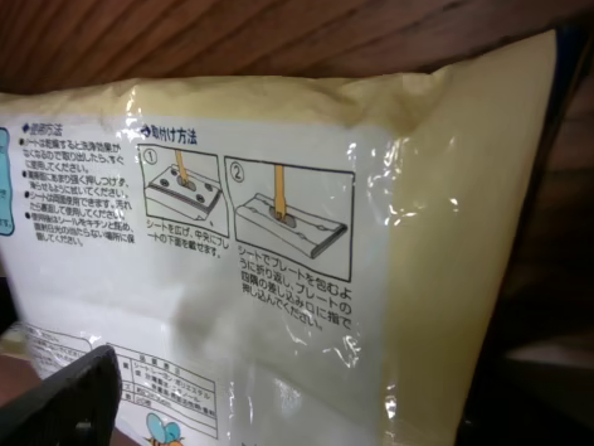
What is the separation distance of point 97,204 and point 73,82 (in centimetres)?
6.0

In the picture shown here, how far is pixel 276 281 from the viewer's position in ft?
0.29

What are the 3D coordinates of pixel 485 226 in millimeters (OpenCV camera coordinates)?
(32, 1, 71)

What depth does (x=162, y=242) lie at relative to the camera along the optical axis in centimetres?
10.4

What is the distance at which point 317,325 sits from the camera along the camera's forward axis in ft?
0.29

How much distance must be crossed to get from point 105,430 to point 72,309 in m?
0.06

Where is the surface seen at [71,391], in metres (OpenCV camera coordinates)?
(-0.041, 0.031, 0.073)

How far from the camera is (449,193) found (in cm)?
7.0

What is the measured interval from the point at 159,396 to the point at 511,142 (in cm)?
11.7

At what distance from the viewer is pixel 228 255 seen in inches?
3.74

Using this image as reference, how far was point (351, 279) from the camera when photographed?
8.0cm

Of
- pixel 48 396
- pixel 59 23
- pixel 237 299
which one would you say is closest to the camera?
pixel 48 396

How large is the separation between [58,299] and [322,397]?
0.10 meters

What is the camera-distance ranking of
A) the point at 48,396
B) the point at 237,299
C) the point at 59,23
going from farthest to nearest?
the point at 59,23 → the point at 237,299 → the point at 48,396

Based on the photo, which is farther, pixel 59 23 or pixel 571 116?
pixel 59 23

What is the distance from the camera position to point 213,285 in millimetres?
101

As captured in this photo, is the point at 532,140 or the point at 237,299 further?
the point at 237,299

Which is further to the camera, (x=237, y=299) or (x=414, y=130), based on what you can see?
(x=237, y=299)

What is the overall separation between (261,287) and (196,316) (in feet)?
0.09

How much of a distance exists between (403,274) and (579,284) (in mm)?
32

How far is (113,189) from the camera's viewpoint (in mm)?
105

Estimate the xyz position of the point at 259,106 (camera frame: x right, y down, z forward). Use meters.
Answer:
(-0.008, -0.024, 0.083)

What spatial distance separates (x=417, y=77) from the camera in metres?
0.07
